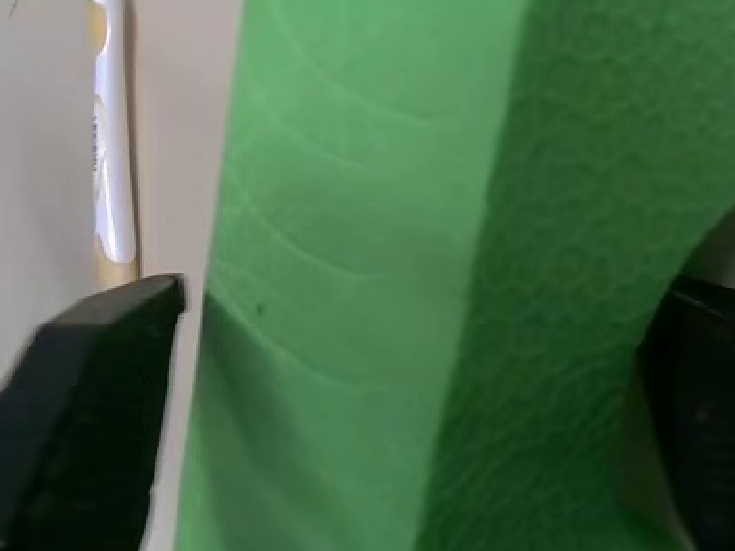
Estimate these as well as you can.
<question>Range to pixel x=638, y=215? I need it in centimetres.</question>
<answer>about 7.2 centimetres</answer>
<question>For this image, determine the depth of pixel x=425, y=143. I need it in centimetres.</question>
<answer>about 6.9 centimetres</answer>
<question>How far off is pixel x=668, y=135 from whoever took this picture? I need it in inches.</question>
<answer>about 2.8 inches</answer>
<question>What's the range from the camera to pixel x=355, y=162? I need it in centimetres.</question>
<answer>about 7.8 centimetres</answer>
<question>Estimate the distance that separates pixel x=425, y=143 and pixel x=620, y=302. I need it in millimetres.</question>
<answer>about 25 millimetres</answer>
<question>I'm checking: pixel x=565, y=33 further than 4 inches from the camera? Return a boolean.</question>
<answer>false</answer>
